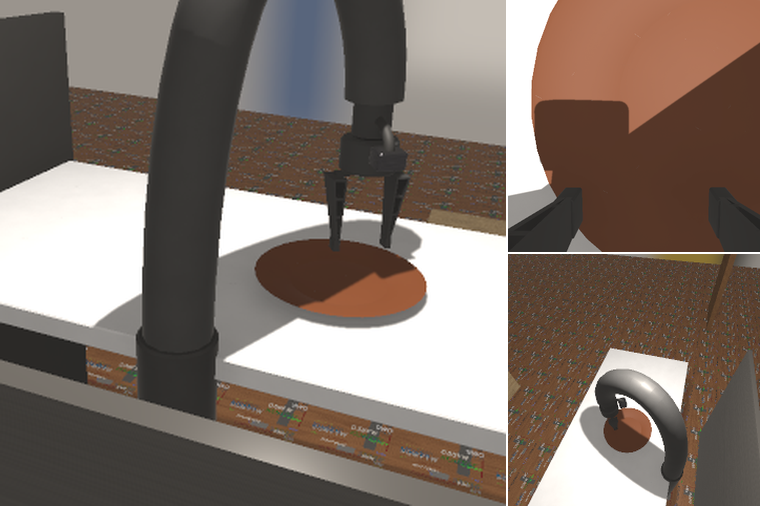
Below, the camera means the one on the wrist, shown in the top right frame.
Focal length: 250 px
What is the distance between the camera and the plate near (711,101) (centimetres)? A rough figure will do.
About 15 centimetres
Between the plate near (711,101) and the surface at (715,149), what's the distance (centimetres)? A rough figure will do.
About 3 centimetres
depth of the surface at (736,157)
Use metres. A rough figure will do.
About 0.15 metres
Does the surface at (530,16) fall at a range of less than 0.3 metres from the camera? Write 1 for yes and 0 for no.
1
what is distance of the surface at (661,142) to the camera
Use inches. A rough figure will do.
About 6 inches
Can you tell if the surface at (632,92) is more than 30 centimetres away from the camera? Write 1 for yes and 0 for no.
0
